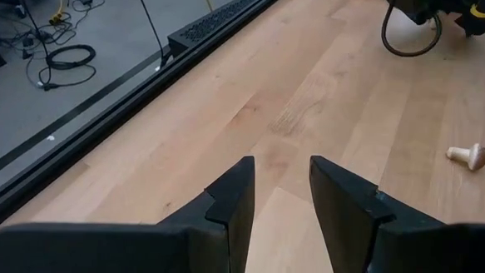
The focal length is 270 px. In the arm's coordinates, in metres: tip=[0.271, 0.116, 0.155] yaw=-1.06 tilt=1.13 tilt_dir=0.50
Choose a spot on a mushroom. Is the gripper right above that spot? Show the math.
Mushroom: at (473, 156)
Going straight down, the gripper lands: below the picture
Error right in the picture ≈ 0.224 m
Error up in the picture ≈ 0.115 m
Picture right, in the arm's axes = (cos(yaw), sin(yaw)) = (cos(-1.06), sin(-1.06)) = (0.489, -0.872)
Picture up, in the arm's axes = (-sin(yaw), cos(yaw)) = (0.872, 0.489)
Move = error right × picture right + error up × picture up = 0.224 × (0.489, -0.872) + 0.115 × (0.872, 0.489) = (0.210, -0.139) m
Goal = tip + move = (0.271, 0.116) + (0.210, -0.139) = (0.481, -0.023) m
Distance to move = √(0.210² + (-0.139)²) = 0.252 m
Lined up (within 0.02 m)? 0.252 ≥ 0.02, so no
